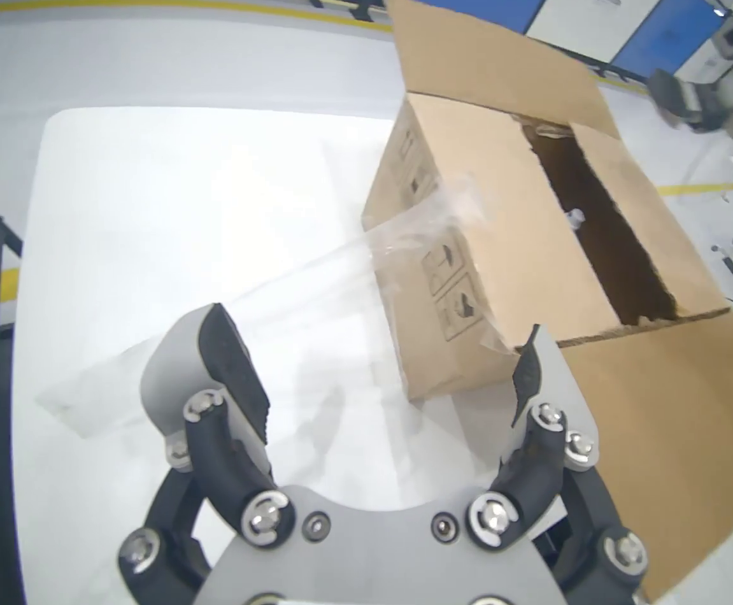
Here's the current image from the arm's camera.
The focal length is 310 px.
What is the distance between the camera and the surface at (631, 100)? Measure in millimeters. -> ~2929 millimeters
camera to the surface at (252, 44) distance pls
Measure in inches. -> ~57.4 inches
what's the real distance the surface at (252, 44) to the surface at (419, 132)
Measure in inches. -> ~68.8 inches
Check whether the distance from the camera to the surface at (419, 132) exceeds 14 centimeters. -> yes
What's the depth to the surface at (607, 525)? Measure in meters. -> ~0.062 meters
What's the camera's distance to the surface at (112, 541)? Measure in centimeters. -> ~20.4 centimeters
